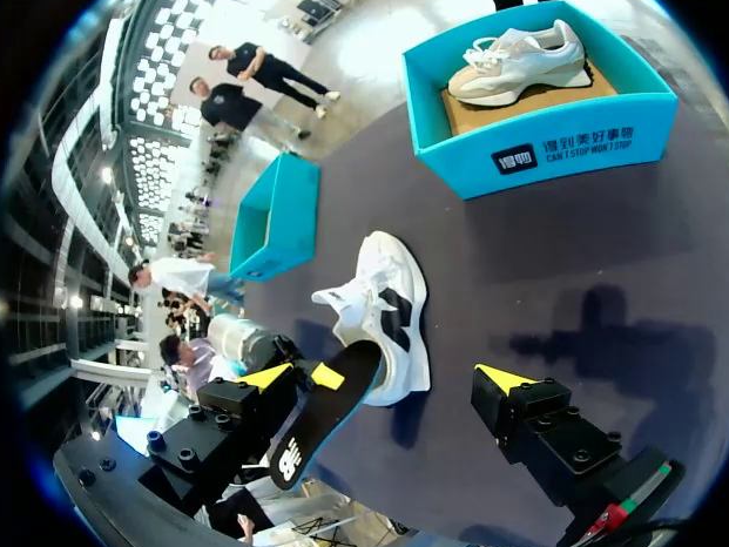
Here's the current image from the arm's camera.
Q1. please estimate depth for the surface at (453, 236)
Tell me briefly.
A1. It's 14.7 inches away.

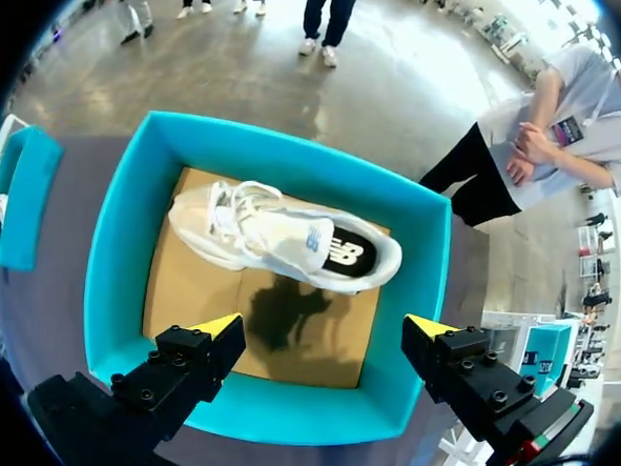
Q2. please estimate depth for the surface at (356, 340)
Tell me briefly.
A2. It's 12.1 inches away.

